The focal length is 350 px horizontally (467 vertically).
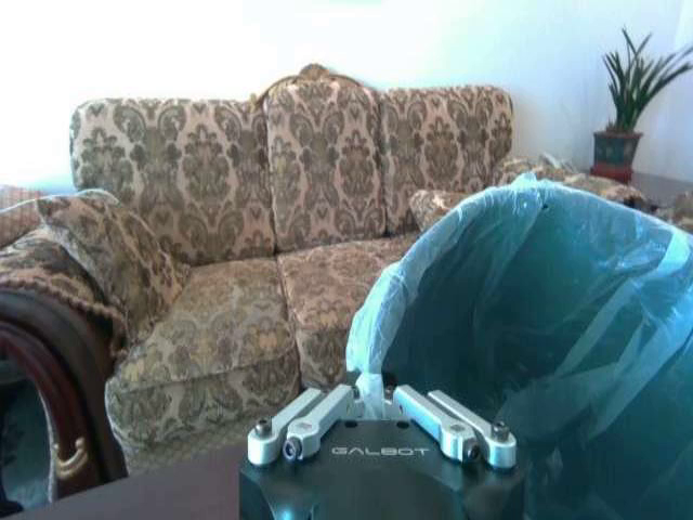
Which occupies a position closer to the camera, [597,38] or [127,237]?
[127,237]

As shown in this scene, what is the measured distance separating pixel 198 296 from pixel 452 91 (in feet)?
4.616

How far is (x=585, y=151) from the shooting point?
2.447 m

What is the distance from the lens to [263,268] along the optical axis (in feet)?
4.863

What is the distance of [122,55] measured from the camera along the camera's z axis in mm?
1564

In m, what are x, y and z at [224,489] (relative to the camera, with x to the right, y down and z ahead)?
(-0.217, 0.294, 0.605)

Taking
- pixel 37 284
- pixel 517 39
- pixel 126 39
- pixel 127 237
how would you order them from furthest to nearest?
pixel 517 39 > pixel 126 39 > pixel 127 237 > pixel 37 284

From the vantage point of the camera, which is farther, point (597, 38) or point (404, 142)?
point (597, 38)

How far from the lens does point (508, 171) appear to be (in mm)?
1799

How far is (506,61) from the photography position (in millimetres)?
2117

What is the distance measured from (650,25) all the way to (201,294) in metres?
3.064

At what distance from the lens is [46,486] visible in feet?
3.861

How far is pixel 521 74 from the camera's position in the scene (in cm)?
216.4

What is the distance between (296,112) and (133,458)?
3.786 ft

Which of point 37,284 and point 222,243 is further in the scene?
point 222,243

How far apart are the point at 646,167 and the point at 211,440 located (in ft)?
10.600

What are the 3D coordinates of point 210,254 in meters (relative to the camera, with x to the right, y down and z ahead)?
(-0.599, -0.026, 1.507)

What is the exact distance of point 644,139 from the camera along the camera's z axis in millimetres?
2580

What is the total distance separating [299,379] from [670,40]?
309.3cm

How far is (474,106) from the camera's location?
1.796 meters

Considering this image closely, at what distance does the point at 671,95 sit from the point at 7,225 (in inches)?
151.44

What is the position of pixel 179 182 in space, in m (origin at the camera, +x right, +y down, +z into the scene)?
(-0.707, -0.247, 1.452)

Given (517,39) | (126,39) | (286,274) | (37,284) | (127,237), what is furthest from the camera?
(517,39)
